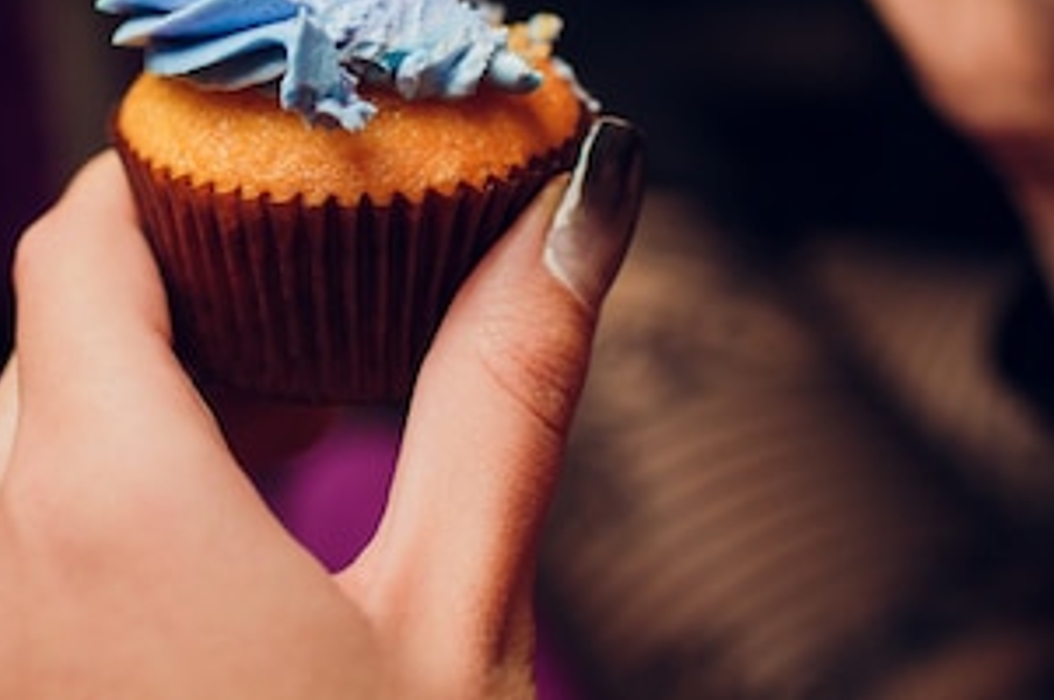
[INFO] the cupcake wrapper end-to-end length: 51 mm.
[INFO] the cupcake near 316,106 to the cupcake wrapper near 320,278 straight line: 22 mm.
